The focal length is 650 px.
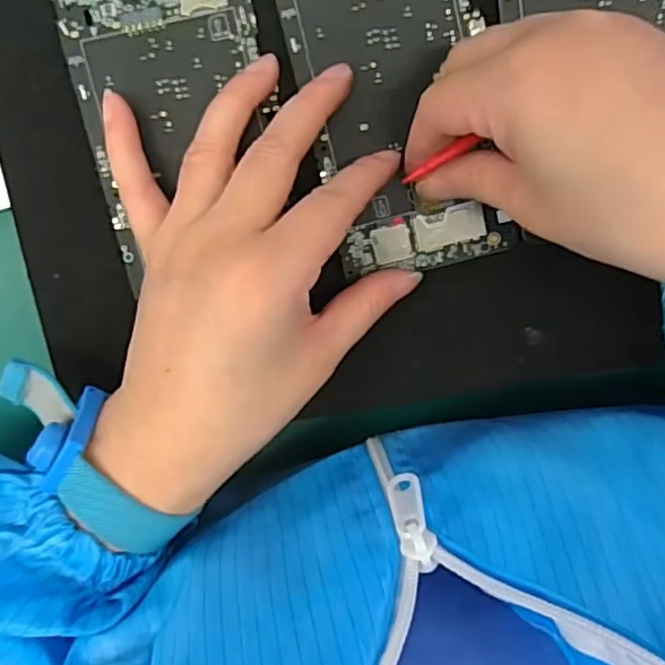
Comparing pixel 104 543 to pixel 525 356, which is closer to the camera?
pixel 104 543

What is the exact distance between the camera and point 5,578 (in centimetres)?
22.2

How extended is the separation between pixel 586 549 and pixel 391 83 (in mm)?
177

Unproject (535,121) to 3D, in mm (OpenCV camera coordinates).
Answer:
(57, -59, 180)

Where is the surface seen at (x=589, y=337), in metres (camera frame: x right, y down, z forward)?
(0.109, 0.002, 0.279)

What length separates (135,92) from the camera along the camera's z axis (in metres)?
0.243

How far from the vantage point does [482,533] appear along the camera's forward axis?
20.2cm

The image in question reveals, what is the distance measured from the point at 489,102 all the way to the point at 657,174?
0.050 meters

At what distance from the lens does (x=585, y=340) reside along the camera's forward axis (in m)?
0.280

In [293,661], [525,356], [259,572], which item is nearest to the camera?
[293,661]

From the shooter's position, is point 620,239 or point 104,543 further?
point 104,543

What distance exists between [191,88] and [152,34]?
2.4cm

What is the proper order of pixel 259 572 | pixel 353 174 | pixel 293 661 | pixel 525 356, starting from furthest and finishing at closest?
pixel 525 356 > pixel 353 174 > pixel 259 572 > pixel 293 661

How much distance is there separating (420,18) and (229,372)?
5.97 inches

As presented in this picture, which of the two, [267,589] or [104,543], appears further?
[104,543]

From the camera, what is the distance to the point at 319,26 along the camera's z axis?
0.242 meters

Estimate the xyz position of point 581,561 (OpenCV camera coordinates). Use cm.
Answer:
(7.5, 6.9, 20.3)

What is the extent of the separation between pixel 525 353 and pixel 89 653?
199 mm

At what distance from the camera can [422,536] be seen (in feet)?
0.622

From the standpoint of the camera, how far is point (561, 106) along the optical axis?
17.6 centimetres

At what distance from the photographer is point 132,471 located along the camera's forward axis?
225mm

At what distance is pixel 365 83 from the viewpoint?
0.248m

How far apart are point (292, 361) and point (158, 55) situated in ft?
0.415
